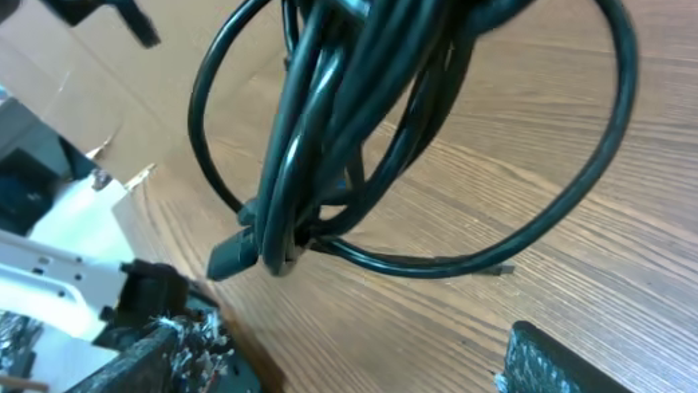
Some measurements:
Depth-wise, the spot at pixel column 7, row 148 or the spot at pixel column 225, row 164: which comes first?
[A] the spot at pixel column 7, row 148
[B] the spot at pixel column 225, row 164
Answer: B
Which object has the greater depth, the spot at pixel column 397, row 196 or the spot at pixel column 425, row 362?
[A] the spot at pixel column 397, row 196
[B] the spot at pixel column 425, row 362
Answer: A
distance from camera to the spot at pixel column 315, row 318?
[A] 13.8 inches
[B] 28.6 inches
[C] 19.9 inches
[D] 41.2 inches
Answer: C
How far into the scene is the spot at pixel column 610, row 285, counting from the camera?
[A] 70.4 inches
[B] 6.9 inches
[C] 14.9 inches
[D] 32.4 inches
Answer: C
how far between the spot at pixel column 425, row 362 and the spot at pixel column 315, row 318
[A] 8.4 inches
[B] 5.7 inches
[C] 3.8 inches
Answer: B
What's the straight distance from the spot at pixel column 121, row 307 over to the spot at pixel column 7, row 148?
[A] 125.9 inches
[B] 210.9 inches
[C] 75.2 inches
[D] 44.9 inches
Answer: A
